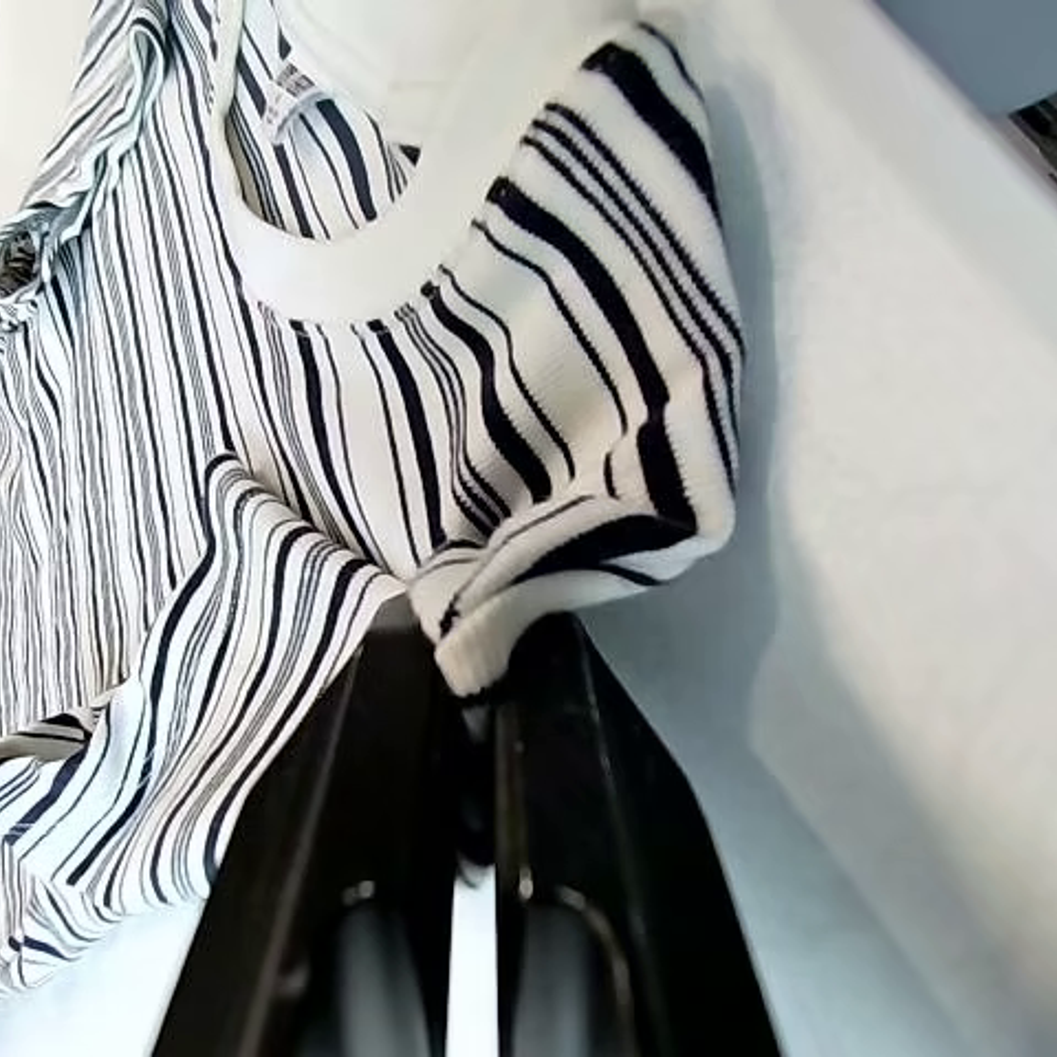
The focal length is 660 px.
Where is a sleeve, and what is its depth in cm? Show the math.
Pixel: (604, 210)
Endpoints: (562, 609), (670, 44)
Apparent span = √((670 - 562)² + (609 - 44)²) = 575 px
True span ≈ 7.4 cm
Depth = focal length · true span / apparent span = 660 · 7.4 / 575 = 8.5 cm
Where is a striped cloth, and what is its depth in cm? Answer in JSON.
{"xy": [197, 478], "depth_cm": 18.0}
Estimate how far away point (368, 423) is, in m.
0.13
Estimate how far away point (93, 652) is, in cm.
22.0
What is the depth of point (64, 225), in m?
0.27
